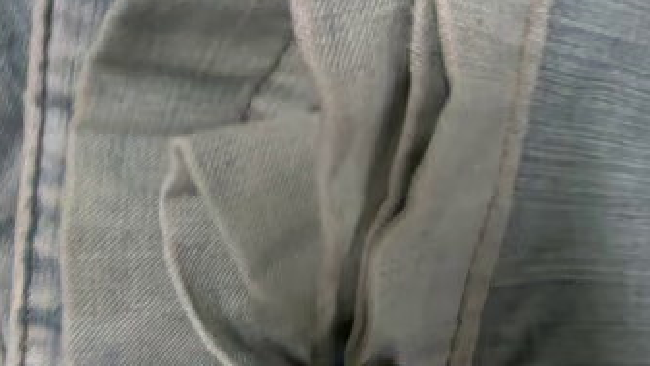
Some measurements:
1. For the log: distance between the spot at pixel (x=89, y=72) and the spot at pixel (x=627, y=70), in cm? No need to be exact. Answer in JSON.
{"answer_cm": 11}
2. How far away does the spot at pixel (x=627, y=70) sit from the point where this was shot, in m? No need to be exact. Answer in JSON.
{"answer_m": 0.14}
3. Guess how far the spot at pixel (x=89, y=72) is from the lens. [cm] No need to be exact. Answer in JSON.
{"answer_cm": 12}
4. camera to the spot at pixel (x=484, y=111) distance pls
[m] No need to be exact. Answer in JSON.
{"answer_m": 0.12}
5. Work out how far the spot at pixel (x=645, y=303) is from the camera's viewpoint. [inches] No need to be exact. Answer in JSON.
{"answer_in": 6}
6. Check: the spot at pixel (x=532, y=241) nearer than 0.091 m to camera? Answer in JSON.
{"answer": false}
